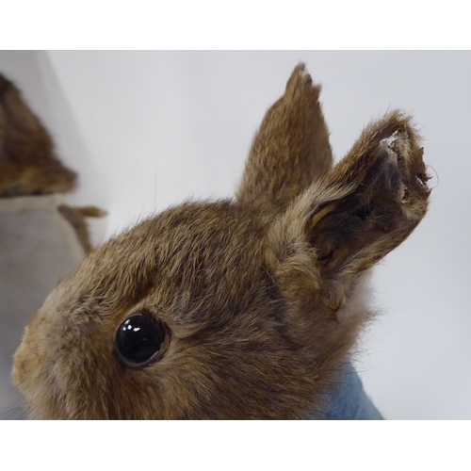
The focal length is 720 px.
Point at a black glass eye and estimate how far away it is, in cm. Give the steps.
Location: (139, 338)
Edge pixels: (122, 357), (154, 319)
Apparent span = √((154 - 122)² + (357 - 319)²) = 50 px
True span ≈ 1.1 cm
Distance = focal length × true span / apparent span = 720 × 1.1 / 50 = 15.8 cm
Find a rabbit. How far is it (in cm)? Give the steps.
Location: (233, 284)
Edge pixels: (29, 416), (422, 151)
Apparent span = √((422 - 29)² + (416 - 151)²) = 474 px
True span ≈ 10.5 cm
Distance = focal length × true span / apparent span = 720 × 10.5 / 474 = 15.9 cm
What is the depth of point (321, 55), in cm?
18.6
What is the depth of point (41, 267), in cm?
19.1
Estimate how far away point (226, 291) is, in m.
0.159
